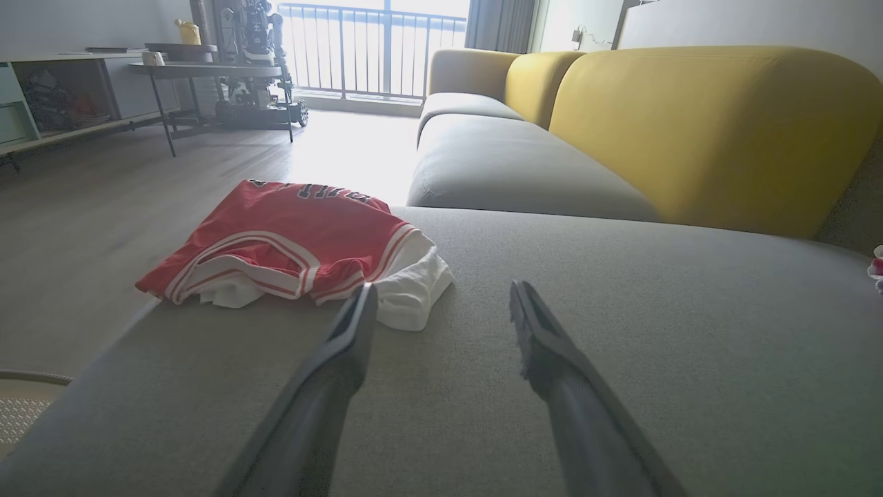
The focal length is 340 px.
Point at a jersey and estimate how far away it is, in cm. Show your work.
Pixel: (290, 239)
Endpoints: (189, 237), (448, 267)
Span in the image = √((448 - 189)² + (267 - 237)²) = 261 px
Physical span ≈ 27.1 cm
Depth = focal length · physical span / span in the image = 340 · 27.1 / 261 = 35.3 cm
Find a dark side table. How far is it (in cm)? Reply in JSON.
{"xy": [208, 71], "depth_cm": 186.8}
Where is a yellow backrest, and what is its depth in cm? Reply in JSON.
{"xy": [710, 130], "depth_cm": 67.1}
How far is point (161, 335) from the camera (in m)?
0.276
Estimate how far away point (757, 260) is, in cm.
43.8
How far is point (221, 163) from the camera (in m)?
1.852
